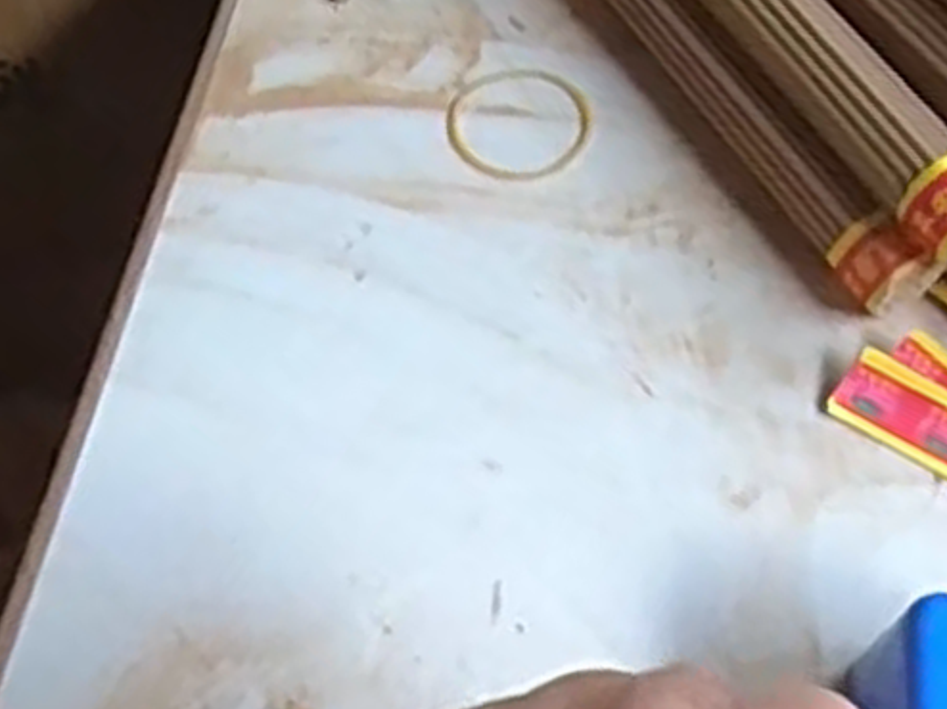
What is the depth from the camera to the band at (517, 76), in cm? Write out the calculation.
Opposite edges: (445, 124), (592, 124)
True size across the line of sight ≈ 4.7 cm
Apparent size = 592 − 445 = 147 px
Focal length ≈ 1360 px
Distance = focal length × true size ÷ apparent size = 1360 × 4.7 ÷ 147 = 43.5 cm
